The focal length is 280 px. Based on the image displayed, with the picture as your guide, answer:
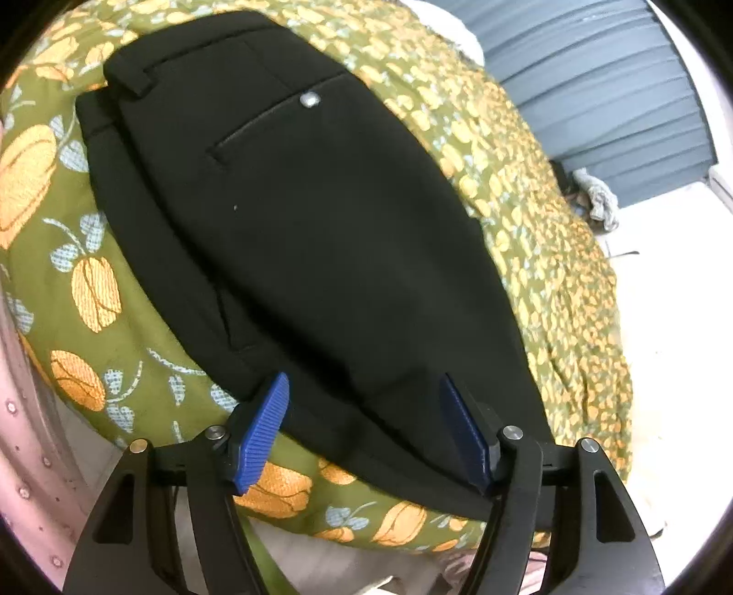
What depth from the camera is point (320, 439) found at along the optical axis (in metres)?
0.129

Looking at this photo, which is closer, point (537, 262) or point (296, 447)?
point (296, 447)

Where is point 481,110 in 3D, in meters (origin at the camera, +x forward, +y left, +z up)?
(0.581, -0.318, 0.516)

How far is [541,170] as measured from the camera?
104.2cm

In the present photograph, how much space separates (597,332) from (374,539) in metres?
1.102

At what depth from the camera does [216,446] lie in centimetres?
6.5

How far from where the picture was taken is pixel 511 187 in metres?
0.481

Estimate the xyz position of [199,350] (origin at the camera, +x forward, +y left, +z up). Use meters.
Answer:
(0.102, 0.067, -0.020)

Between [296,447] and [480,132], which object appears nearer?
[296,447]

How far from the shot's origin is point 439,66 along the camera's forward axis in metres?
0.493

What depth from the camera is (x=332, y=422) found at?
13.4cm

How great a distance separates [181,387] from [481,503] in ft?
0.868

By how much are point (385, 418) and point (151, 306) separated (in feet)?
0.428

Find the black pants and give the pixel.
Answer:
(320, 238)

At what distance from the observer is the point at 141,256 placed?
8.9 centimetres

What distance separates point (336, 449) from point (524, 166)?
37.89 inches

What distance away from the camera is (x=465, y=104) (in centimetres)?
49.0
